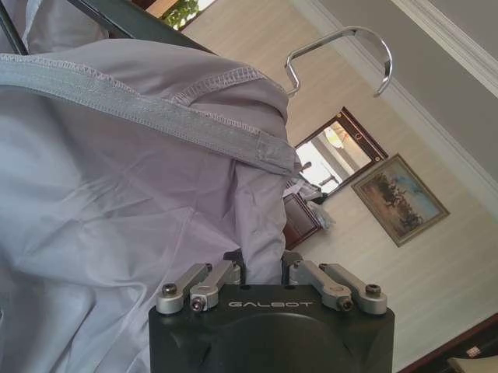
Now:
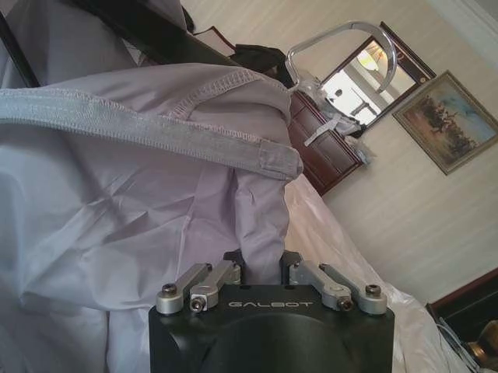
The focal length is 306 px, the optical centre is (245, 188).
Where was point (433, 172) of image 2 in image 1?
[387, 242]
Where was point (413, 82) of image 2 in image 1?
[369, 160]
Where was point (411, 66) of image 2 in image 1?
[367, 146]
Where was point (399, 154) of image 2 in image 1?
[356, 223]
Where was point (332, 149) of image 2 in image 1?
[294, 212]
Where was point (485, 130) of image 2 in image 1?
[430, 208]
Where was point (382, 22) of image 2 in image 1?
[344, 107]
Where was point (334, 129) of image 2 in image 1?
[298, 193]
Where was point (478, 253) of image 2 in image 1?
[428, 327]
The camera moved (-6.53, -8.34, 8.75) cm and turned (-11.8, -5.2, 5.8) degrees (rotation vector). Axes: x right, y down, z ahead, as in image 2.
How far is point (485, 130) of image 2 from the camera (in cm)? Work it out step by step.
Match in image 1: (430, 208)
Lens distortion: small
With the camera's turn undone = (430, 208) rotated by (11.8, 5.2, -5.8) degrees = (471, 122)
Shift in x = 471 - 485 = -14 px
Pixels from centre = 471 - 245 = 226 px
Depth = (focal length × move right - pixels from centre × move ahead) / shift = (306 × (-6.53) - 226 × 8.75) / (-14) = (-1998.18 - 1977.5) / (-14) = -3975.68 / (-14) = 284.0 cm
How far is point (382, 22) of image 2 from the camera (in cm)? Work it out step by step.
Match in image 1: (344, 107)
Lens distortion: small
With the camera's turn undone = (344, 107) rotated by (11.8, 5.2, -5.8) degrees = (373, 18)
Shift in x = 373 - 382 = -9 px, too small to triangulate
Depth ≈ 302.9 cm
